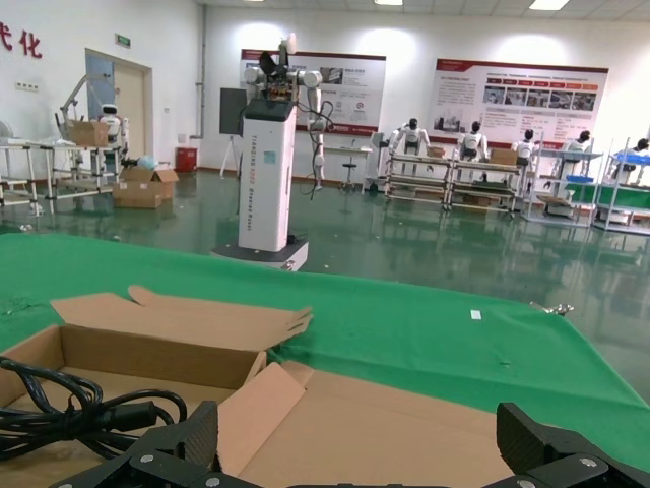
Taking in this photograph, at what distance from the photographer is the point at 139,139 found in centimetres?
619.8

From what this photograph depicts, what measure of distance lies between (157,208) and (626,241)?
5680mm

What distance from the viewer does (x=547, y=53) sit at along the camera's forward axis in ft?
18.803

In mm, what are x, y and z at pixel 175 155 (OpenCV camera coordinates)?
(-2608, -1567, 6804)

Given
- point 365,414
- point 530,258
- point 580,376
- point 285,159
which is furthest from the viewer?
point 530,258

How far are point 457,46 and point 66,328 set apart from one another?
672.2 centimetres

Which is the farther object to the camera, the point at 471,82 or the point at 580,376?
the point at 471,82

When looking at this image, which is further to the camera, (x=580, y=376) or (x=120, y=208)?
(x=120, y=208)

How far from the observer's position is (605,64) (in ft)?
18.456

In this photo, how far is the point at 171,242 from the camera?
11.972 ft

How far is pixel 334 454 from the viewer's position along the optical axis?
0.357 metres

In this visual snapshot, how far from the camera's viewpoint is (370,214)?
203.16 inches

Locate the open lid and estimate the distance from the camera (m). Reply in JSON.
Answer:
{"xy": [406, 428], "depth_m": 0.402}

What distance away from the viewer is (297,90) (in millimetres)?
2569

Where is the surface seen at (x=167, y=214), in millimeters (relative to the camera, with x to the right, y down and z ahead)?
(-1840, -372, 4563)

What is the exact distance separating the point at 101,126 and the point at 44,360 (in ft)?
16.995

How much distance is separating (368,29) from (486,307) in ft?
21.122

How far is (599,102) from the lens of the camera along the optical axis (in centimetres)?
571.5
